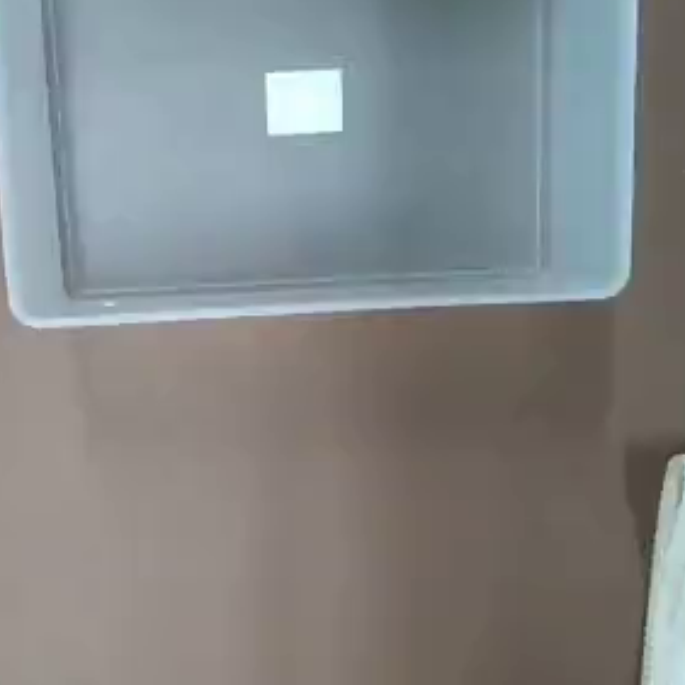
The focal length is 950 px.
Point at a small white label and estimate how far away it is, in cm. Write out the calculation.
Pixel: (304, 103)
Edges: (268, 102), (341, 102)
Apparent size = 341 - 268 = 73 px
True size ~ 4.4 cm
Distance from the camera = focal length * true size / apparent size = 950 * 4.4 / 73 = 57.3 cm
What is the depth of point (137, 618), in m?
0.620
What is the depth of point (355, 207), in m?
0.575
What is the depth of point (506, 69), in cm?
55.9
